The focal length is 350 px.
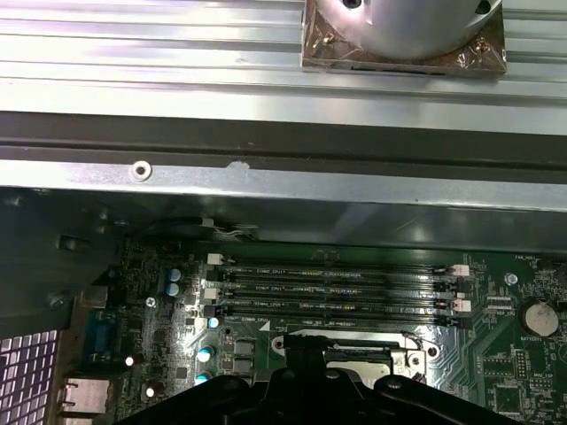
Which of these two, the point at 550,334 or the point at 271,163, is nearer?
the point at 271,163

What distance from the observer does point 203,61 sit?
281 millimetres

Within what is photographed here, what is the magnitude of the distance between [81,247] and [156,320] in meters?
0.09

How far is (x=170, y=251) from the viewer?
23.2 cm

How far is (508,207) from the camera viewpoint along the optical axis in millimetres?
81

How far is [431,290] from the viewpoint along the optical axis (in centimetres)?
22.1

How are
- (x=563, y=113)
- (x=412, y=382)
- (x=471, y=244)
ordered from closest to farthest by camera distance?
(x=412, y=382) → (x=471, y=244) → (x=563, y=113)

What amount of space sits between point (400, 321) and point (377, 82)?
0.604 feet

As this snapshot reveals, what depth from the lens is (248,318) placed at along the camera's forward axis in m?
0.22

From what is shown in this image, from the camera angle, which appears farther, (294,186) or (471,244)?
(471,244)

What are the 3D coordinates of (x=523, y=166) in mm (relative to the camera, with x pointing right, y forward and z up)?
(57, 82, 12)

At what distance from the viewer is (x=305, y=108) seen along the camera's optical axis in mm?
275

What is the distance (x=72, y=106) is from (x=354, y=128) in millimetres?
263

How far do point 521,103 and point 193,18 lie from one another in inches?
10.85

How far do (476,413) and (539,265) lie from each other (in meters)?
0.18

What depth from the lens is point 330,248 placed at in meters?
0.23

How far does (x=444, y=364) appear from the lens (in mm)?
216

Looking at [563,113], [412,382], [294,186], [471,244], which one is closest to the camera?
[294,186]

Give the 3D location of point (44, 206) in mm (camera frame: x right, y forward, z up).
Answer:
(-87, 128, 4)

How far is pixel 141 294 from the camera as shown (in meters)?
0.23

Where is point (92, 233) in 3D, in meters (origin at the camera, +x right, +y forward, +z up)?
(-0.089, 0.163, -0.007)

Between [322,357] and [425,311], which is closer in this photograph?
[322,357]

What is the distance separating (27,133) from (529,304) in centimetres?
26.6
